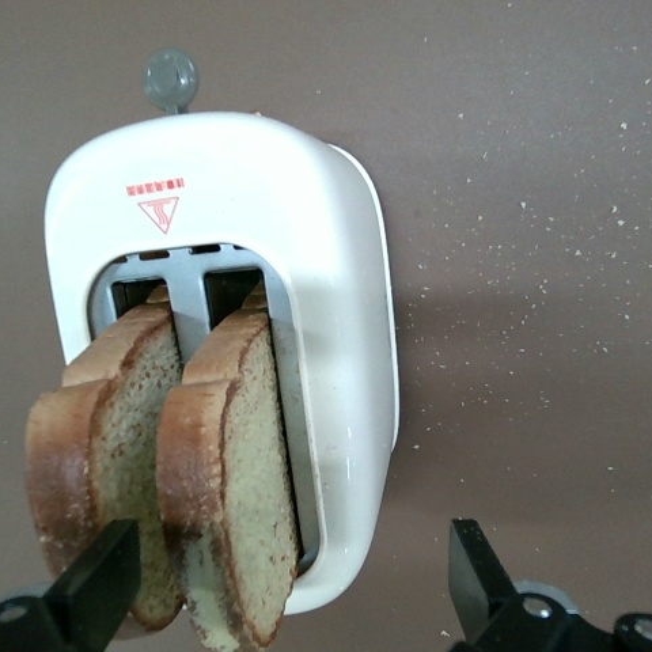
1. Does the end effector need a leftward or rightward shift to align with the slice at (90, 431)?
Left
